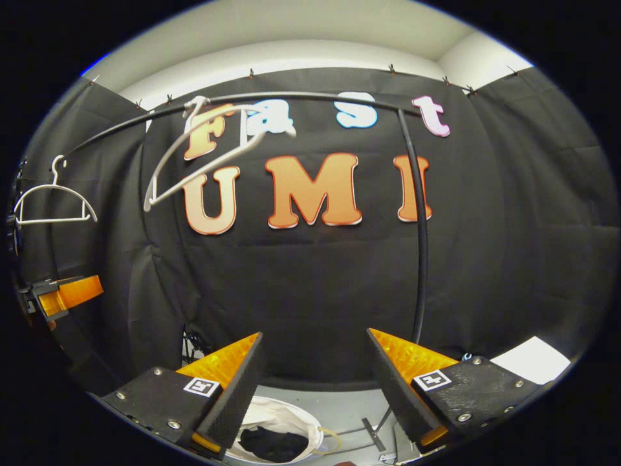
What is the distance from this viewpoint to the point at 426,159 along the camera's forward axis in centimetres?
78.4

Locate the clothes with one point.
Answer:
(272,445)

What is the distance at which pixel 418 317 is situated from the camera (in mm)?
345

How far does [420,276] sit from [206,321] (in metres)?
1.025

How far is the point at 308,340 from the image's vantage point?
85.8 centimetres

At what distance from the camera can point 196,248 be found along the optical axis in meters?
0.841

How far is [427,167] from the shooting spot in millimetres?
786

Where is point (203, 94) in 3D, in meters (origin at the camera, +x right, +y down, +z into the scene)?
(-0.668, -0.995, 0.881)

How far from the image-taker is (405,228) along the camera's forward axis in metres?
0.791

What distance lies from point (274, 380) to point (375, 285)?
86.8 cm

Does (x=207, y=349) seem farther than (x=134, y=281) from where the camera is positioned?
Yes

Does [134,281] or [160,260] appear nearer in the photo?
[134,281]

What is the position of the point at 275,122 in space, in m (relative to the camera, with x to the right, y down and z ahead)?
(-0.164, -0.593, 0.834)

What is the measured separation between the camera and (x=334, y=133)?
80.4 cm

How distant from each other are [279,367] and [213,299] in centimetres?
55.5

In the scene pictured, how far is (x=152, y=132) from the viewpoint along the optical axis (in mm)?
856

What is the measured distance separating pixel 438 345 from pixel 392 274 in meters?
0.618
